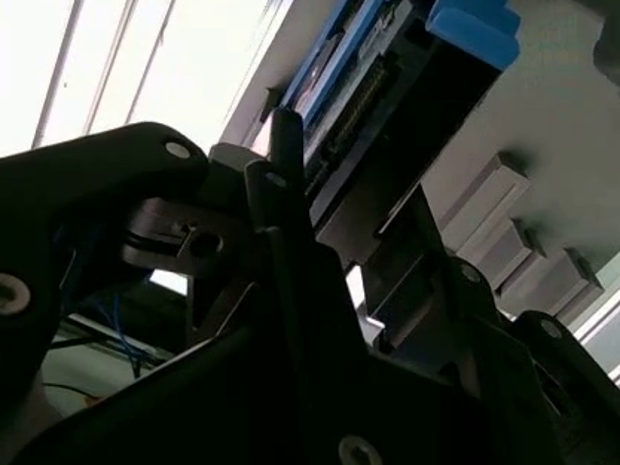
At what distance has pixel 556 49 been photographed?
0.832 feet

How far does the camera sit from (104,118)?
291mm

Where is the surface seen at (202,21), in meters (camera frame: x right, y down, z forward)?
(-0.049, -0.096, 0.263)

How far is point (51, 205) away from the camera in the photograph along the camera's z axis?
82mm

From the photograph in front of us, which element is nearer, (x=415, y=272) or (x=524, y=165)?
(x=415, y=272)

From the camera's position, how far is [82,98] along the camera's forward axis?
0.29 meters

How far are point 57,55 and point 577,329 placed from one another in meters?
0.32

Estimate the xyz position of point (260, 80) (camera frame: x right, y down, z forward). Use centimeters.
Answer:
(-2.3, -7.1, 27.4)

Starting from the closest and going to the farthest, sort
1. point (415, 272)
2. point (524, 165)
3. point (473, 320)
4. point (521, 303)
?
1. point (473, 320)
2. point (415, 272)
3. point (524, 165)
4. point (521, 303)

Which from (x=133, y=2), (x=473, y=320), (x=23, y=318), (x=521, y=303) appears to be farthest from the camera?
(x=521, y=303)

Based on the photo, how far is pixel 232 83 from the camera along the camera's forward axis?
0.913 feet

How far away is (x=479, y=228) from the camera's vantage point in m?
0.29

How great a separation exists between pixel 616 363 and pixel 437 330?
29.8 cm

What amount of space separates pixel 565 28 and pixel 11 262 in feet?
0.81

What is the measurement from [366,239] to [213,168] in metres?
0.04

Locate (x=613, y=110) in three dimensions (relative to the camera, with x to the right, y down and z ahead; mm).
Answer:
(137, -55, 266)

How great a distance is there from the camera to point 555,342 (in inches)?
4.60

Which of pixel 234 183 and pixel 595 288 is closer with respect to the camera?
pixel 234 183

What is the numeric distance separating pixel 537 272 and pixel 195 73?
19.3cm

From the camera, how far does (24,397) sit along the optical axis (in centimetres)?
7.0

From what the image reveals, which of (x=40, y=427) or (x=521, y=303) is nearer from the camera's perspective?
(x=40, y=427)

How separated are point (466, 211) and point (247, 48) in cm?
13.2

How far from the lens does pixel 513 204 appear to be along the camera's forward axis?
293mm
